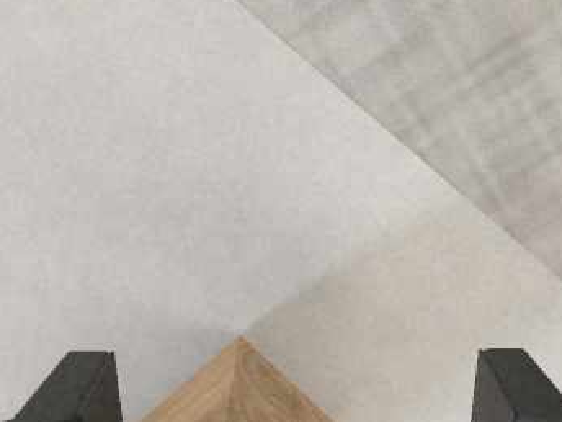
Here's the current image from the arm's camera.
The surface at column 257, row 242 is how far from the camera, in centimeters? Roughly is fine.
Around 16 centimeters.
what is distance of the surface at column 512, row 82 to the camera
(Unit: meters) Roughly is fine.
Around 0.15 meters.
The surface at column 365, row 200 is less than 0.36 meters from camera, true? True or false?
True.
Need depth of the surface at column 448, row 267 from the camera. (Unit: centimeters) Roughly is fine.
Around 16 centimeters.
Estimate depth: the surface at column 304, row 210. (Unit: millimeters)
Around 160 millimeters.
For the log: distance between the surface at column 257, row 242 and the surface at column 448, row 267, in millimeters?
Around 52 millimeters.
